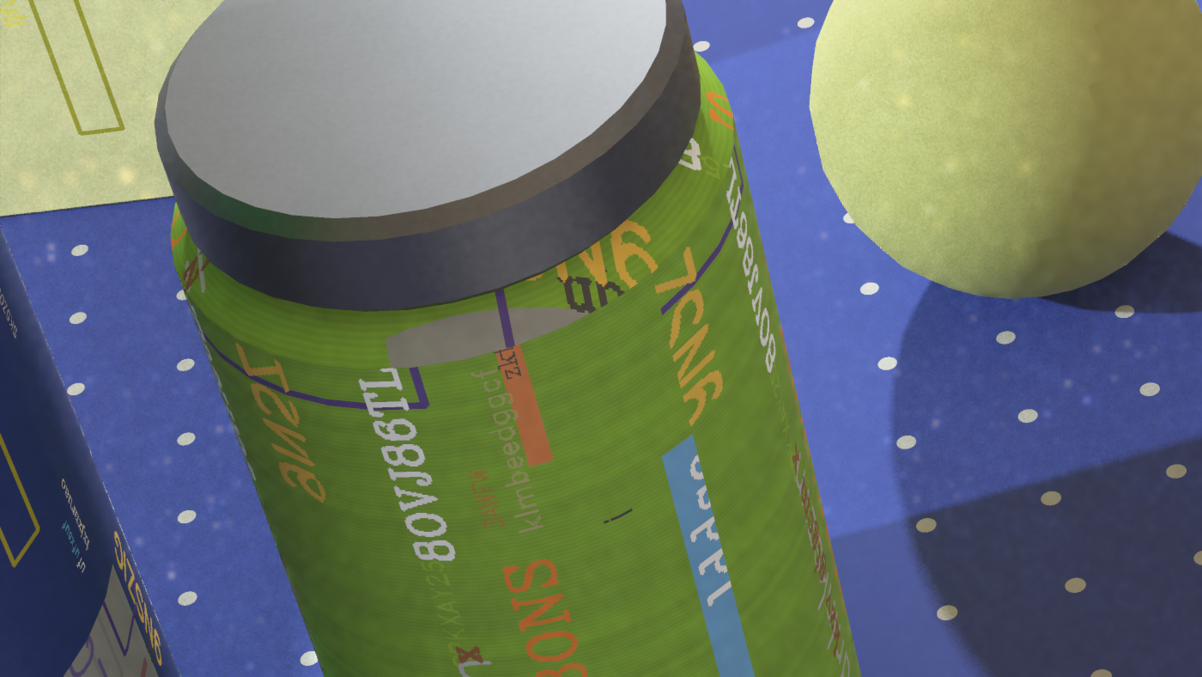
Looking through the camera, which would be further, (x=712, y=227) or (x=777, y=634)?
(x=777, y=634)

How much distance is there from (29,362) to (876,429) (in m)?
0.190

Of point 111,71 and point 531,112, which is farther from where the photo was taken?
point 111,71

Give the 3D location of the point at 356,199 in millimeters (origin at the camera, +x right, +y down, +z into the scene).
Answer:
(-30, -17, 443)

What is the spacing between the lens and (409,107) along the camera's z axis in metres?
0.455

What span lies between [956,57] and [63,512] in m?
0.182

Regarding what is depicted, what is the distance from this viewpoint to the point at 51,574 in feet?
1.474

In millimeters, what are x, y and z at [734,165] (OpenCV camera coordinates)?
(17, -22, 469)

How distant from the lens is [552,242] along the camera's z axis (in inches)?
17.52

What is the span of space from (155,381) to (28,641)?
7.88 inches

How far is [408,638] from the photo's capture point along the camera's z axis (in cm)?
48.4

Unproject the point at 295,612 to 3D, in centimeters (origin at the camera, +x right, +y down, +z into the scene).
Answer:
(-4.9, 4.4, 59.2)

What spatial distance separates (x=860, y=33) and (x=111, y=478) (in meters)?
0.151

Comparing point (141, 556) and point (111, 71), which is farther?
point (111, 71)

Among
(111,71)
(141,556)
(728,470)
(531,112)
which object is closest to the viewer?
(531,112)

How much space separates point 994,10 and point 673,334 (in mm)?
132

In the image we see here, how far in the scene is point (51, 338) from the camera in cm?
66.0

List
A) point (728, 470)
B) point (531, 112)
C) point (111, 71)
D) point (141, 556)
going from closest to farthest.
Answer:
1. point (531, 112)
2. point (728, 470)
3. point (141, 556)
4. point (111, 71)

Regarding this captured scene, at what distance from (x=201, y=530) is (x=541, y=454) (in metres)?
0.165

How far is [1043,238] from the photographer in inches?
22.78

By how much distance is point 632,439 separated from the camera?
1.522ft

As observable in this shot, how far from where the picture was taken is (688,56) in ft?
1.509

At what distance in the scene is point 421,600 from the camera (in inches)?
18.80
